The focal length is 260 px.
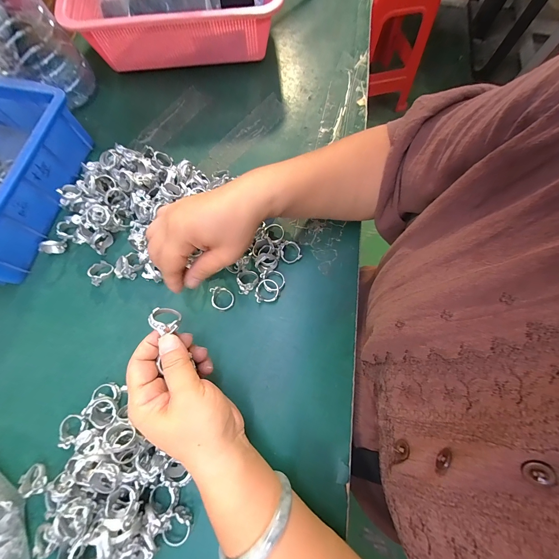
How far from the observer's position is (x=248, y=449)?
211 mm

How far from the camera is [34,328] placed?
0.30m

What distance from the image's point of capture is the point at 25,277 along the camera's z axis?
0.31 meters

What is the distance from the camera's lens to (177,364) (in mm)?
201

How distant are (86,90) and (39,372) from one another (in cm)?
40.3

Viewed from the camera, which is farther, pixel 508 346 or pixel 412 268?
pixel 412 268

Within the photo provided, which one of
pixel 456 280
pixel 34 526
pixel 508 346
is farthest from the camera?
pixel 34 526

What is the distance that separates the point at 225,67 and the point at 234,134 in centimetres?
13.2

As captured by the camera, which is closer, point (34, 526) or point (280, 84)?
point (34, 526)

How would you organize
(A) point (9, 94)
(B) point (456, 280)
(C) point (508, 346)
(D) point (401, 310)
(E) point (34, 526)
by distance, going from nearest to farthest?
(C) point (508, 346), (B) point (456, 280), (D) point (401, 310), (E) point (34, 526), (A) point (9, 94)

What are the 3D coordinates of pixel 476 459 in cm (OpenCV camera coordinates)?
(10.7, 9.8, 14.3)

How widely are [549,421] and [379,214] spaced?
0.724 feet

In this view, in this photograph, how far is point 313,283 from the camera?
309mm

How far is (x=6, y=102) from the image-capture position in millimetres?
338

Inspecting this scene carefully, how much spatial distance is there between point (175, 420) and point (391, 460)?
16.2cm

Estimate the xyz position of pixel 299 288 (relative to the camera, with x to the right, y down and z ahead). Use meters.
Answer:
(0.023, 0.010, 0.307)

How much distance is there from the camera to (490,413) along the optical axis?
152 mm

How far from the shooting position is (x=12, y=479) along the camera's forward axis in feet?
0.82

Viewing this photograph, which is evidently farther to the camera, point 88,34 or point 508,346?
point 88,34

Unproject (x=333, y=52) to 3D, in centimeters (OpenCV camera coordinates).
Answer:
(9.0, -37.6, 43.3)

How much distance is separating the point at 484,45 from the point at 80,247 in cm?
215.1

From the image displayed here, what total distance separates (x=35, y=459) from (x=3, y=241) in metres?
0.23

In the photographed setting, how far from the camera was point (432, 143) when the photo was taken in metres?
0.23
